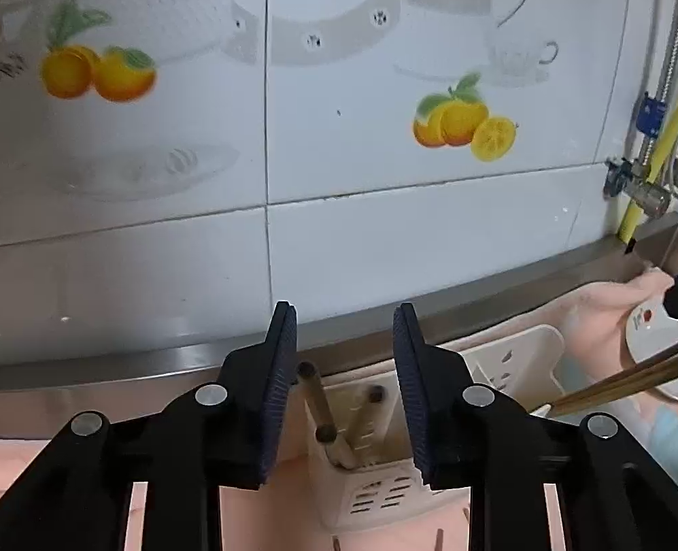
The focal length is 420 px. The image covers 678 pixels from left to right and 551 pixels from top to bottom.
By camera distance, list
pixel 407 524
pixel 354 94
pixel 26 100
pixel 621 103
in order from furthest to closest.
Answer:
pixel 621 103, pixel 407 524, pixel 354 94, pixel 26 100

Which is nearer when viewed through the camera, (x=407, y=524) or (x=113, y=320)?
(x=113, y=320)

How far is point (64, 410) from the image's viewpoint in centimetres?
26.7

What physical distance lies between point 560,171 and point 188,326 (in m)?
0.348

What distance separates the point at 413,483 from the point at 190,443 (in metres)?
0.216

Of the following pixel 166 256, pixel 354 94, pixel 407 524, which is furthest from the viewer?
pixel 407 524

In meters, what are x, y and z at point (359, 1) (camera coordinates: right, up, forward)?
(0.011, 0.151, 0.197)

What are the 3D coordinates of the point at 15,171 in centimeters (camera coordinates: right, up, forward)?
(-18.5, 5.1, 18.1)

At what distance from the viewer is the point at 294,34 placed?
0.648 feet

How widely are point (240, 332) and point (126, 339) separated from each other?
88mm

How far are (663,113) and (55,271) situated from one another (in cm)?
53.8

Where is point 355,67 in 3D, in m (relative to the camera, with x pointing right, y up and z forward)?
(0.009, 0.120, 0.222)

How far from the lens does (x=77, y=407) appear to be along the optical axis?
269mm

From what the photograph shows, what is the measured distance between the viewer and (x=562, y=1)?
236 mm

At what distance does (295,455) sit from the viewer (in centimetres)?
34.1

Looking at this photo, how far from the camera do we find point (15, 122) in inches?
6.52

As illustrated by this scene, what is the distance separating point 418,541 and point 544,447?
0.949 feet

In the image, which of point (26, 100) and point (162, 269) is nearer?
point (26, 100)

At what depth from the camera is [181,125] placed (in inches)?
8.15

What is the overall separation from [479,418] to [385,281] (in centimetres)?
26.5

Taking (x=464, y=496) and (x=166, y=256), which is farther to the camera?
(x=464, y=496)

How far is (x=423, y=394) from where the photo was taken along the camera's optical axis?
0.089 metres

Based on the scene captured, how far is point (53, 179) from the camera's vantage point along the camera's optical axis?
19.4 centimetres
